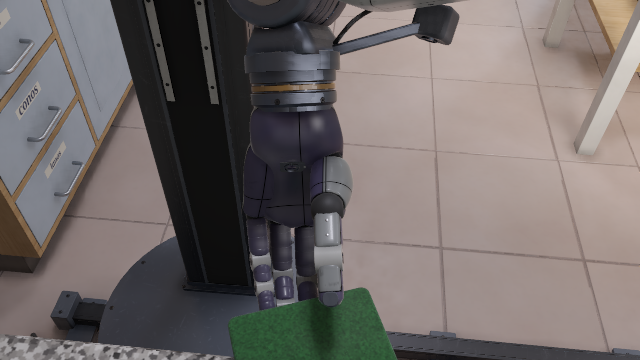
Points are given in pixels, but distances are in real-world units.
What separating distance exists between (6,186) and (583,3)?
7.322ft

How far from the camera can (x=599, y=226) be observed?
1.555 meters

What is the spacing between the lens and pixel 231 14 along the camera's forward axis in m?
0.665

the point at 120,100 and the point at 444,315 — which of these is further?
the point at 120,100

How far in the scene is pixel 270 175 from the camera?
16.04 inches

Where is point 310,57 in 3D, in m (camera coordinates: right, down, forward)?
(-0.006, -0.078, 0.364)

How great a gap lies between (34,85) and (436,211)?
1.054 metres

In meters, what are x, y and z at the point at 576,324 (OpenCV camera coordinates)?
(0.606, 0.341, 1.350)

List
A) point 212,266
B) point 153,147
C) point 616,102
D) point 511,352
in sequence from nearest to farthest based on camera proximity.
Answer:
point 153,147
point 212,266
point 511,352
point 616,102

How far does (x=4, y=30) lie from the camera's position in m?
1.160

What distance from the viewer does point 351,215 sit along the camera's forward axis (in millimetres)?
1571

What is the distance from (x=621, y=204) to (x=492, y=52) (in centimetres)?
77.1

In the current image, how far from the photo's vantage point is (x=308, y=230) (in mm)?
445

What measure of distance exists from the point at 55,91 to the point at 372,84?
40.25 inches

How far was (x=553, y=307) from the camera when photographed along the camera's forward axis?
1380mm

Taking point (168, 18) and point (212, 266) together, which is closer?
point (168, 18)

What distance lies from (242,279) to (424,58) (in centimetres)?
130.4

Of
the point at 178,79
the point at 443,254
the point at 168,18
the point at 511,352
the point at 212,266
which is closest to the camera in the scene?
the point at 168,18

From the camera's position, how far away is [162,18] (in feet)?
2.220

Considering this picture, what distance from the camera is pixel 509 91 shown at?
195.7 cm

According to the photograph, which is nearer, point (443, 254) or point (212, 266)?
point (212, 266)

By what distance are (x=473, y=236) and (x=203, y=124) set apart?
956 mm

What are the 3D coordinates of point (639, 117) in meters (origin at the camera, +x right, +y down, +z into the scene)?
(1.047, -0.205, 1.871)
